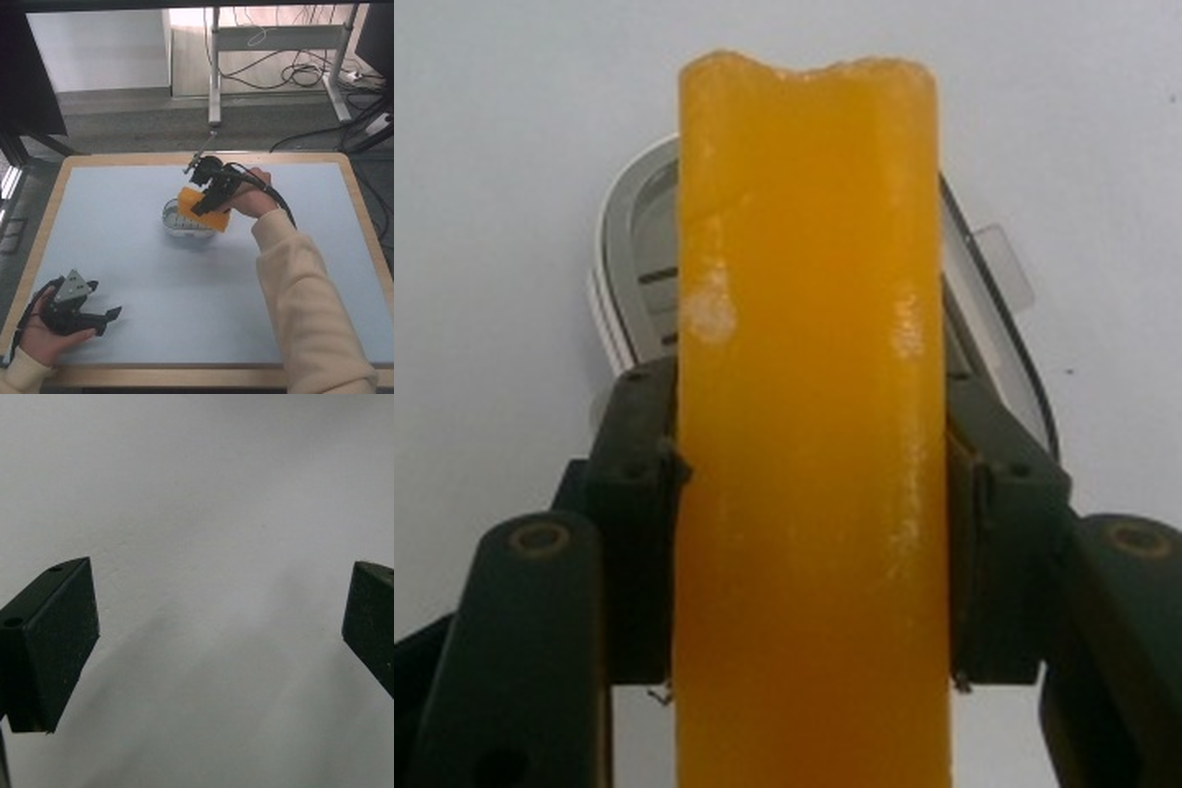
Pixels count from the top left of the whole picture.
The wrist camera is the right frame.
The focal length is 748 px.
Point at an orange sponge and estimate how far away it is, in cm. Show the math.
Pixel: (810, 412)
Opposite edges: (676, 419), (943, 419)
Size in the image = 943 − 676 = 267 px
Physical size ≈ 3.1 cm
Distance = focal length × physical size / size in the image = 748 × 3.1 / 267 = 8.7 cm
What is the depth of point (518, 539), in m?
0.072
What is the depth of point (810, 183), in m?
0.087
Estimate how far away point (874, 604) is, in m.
0.082
